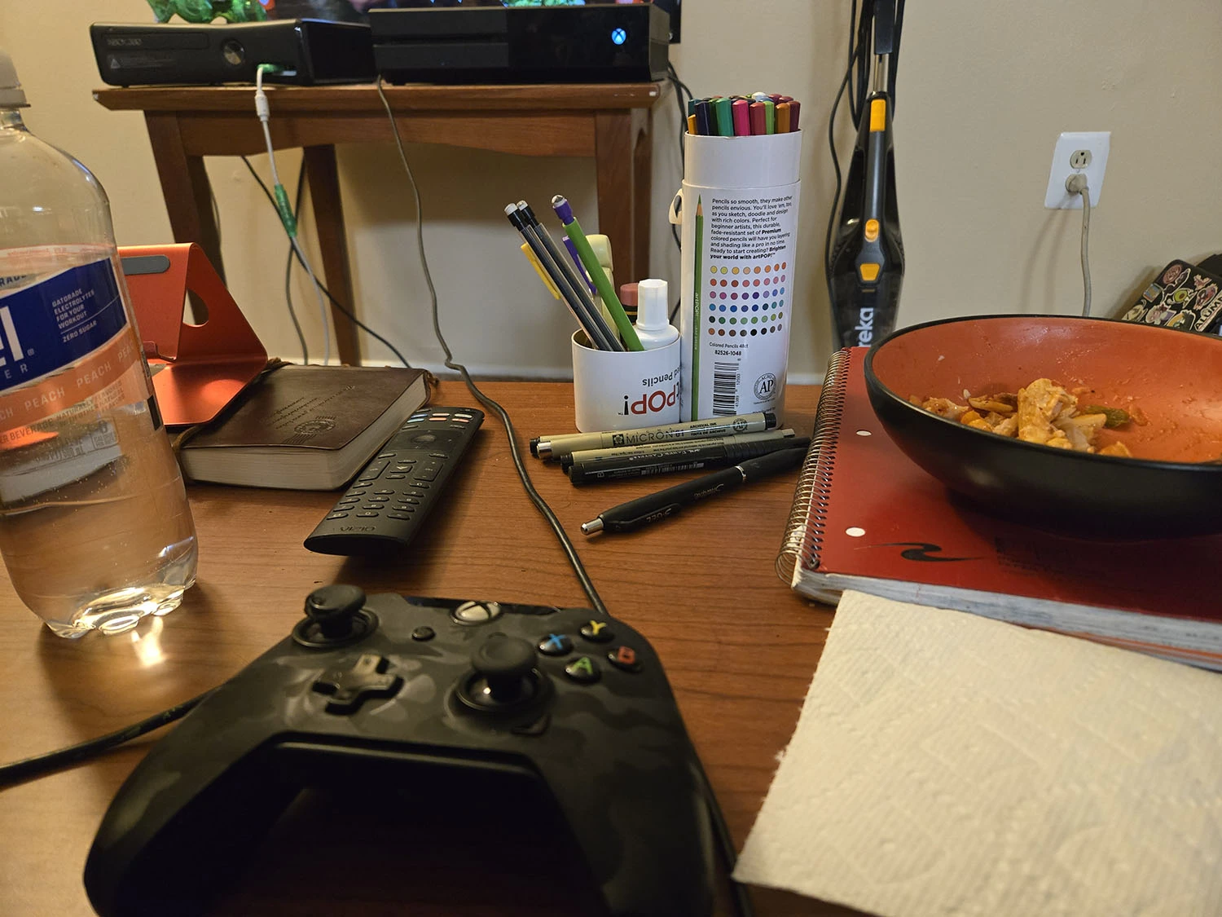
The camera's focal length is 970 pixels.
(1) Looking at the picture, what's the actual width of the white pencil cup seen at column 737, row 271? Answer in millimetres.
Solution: about 66 mm
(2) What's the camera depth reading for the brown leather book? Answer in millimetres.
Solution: about 579 mm
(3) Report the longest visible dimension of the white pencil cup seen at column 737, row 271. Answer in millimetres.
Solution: about 165 mm
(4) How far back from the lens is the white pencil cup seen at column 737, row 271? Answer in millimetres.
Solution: about 582 mm
